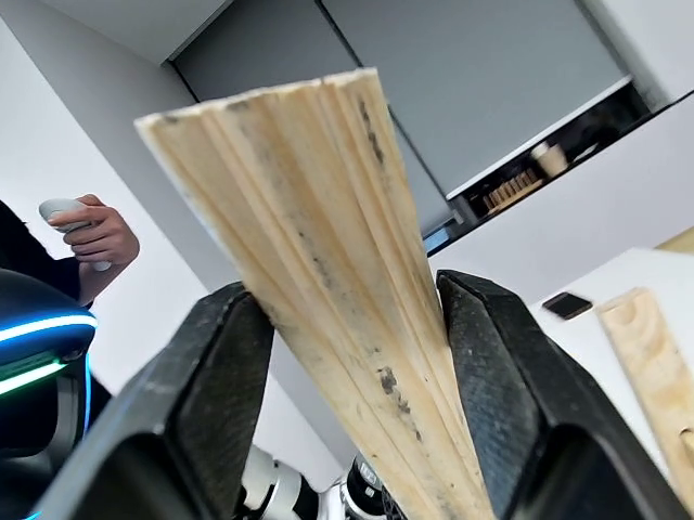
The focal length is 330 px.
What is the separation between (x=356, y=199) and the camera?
7.4 centimetres

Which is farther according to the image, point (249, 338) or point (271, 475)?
point (271, 475)

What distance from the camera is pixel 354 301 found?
81 mm

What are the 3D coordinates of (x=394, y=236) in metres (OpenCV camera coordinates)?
(0.010, -0.008, 0.079)

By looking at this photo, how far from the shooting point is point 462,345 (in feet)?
0.259

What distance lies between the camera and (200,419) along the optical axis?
0.058m

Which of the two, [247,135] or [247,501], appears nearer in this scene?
[247,135]

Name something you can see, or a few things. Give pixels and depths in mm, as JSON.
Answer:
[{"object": "wooden bar", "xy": [316, 195], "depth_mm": 72}]

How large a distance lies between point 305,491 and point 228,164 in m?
0.420

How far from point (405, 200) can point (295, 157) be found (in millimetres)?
27

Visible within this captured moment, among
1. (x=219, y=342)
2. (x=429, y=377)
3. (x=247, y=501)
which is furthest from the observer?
(x=247, y=501)

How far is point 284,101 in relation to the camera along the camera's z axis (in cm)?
6.6

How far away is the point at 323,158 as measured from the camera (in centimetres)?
7.0

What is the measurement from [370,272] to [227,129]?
0.141 ft

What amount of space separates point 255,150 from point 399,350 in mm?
60

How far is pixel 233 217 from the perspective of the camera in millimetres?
70

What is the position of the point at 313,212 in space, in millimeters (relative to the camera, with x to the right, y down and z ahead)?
(-9, -13, 73)

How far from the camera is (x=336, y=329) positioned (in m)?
0.083
